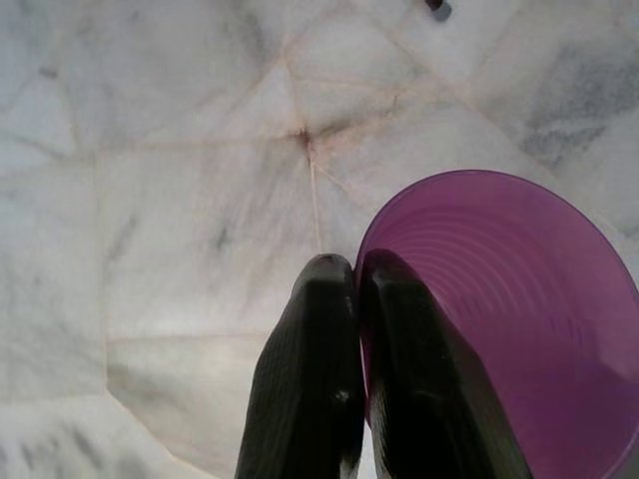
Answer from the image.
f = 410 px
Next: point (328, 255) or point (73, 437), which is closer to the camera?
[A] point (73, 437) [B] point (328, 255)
B
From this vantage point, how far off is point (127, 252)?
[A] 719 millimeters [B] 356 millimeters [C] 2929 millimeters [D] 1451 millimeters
A
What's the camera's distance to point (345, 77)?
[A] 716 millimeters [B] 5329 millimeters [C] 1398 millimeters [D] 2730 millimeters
A
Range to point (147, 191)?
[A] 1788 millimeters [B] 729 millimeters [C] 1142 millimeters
B
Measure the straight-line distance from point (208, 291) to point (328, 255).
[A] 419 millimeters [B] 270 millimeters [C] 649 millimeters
C
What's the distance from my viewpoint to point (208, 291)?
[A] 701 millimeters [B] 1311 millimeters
A
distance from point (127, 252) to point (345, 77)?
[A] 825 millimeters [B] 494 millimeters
B
